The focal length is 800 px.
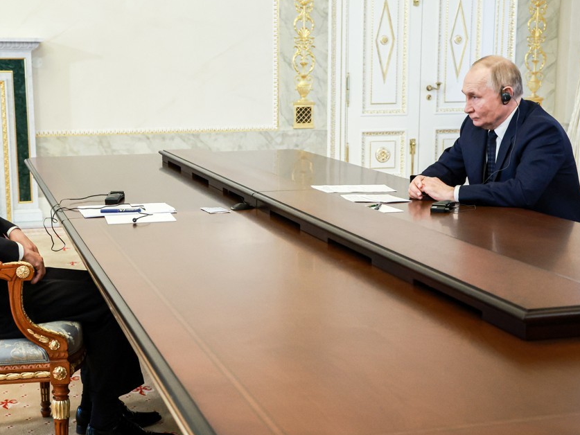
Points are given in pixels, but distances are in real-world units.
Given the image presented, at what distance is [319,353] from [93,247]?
1066 millimetres

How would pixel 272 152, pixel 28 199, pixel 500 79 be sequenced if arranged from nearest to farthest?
pixel 500 79 → pixel 272 152 → pixel 28 199

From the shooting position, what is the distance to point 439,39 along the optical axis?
725 centimetres

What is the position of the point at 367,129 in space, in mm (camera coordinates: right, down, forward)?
(698, -796, 7260)

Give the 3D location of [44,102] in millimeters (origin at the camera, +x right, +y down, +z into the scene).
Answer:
(-1970, -919, 6339)

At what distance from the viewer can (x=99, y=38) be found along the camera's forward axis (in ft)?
21.0

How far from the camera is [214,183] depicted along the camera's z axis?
349cm

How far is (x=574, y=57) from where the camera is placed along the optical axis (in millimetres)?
7323

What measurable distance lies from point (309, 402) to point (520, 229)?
5.07 feet

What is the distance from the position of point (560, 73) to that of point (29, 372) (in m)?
6.42

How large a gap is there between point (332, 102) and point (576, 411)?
6.12 metres

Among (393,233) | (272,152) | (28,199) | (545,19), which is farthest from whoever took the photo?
(545,19)

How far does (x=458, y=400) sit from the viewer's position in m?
1.20

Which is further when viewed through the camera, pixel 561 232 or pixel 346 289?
pixel 561 232

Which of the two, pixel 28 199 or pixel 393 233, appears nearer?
pixel 393 233

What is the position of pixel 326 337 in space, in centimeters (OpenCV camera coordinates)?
(7, 22, 149)

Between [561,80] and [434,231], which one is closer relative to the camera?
[434,231]

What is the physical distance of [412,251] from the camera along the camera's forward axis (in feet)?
6.64

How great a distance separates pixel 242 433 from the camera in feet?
3.53

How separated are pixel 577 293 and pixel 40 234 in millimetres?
5112

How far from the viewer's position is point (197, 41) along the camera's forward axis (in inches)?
264

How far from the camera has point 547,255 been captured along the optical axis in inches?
85.3

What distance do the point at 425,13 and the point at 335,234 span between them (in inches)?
209
